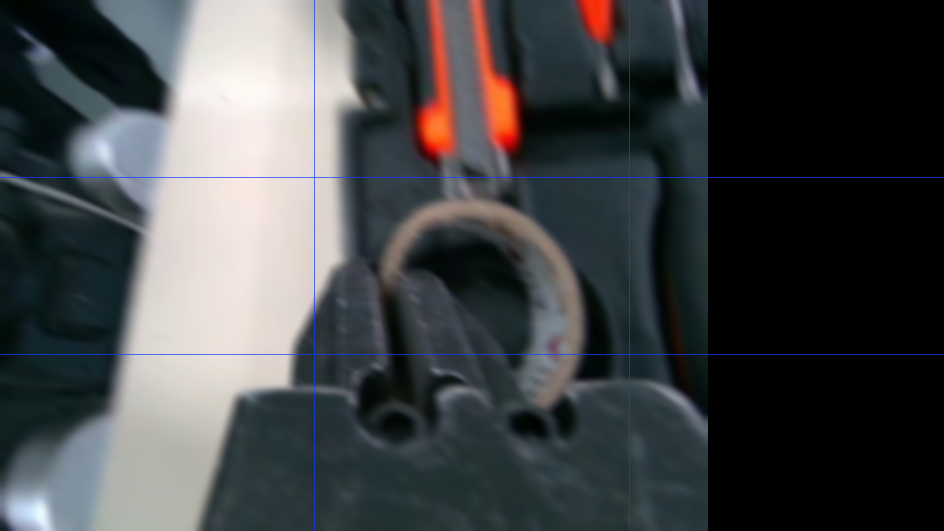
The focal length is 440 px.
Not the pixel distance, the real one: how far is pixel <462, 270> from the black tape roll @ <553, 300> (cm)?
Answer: Roughly 2cm.
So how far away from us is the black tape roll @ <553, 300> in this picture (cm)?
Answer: Roughly 10cm.
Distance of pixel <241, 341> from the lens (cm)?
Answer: Roughly 15cm.
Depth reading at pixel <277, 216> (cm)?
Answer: Roughly 16cm.
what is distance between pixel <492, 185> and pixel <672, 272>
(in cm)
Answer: Roughly 5cm.
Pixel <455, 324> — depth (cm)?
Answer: Roughly 7cm.
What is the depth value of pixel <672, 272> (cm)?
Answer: Roughly 11cm.
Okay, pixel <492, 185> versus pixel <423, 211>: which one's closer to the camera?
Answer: Pixel <423, 211>.
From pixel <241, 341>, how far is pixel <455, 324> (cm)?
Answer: Roughly 9cm.
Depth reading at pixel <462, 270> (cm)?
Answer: Roughly 11cm.
